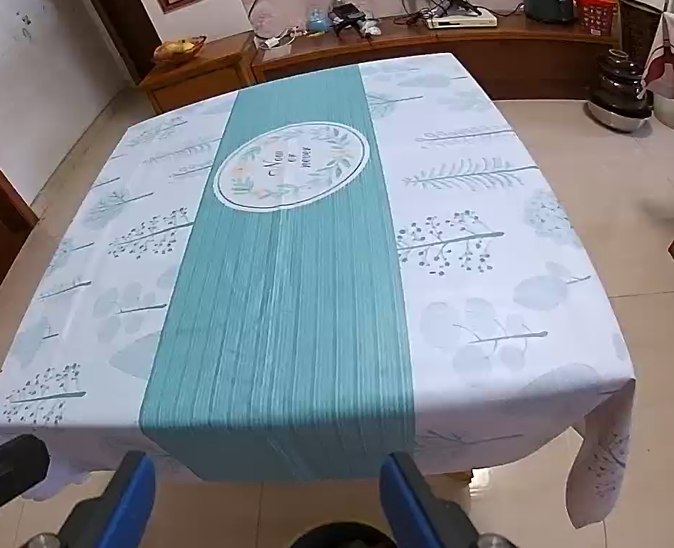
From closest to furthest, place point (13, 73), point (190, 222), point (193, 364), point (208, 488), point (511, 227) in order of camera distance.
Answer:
point (193, 364)
point (511, 227)
point (190, 222)
point (208, 488)
point (13, 73)

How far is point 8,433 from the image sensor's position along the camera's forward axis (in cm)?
35.1

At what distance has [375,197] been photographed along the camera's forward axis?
0.460 meters

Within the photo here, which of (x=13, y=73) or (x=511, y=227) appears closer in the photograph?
(x=511, y=227)

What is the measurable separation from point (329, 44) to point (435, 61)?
1.274m

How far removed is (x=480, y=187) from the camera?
0.443 m

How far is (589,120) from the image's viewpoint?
1.692 m

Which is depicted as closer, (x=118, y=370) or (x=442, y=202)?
(x=118, y=370)

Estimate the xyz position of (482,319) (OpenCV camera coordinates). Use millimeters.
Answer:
(116, 33, 335)

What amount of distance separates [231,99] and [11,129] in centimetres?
214.4

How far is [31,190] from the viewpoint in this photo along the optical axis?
2.109 meters

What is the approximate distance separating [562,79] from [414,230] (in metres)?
1.917

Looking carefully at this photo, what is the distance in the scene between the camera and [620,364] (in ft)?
0.928

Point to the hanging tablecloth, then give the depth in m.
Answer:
(501, 309), 0.337 m

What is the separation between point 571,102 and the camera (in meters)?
1.817

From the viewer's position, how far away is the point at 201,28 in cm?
183.5

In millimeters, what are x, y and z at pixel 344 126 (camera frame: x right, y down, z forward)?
(15, -204, 581)

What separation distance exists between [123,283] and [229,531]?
0.674m
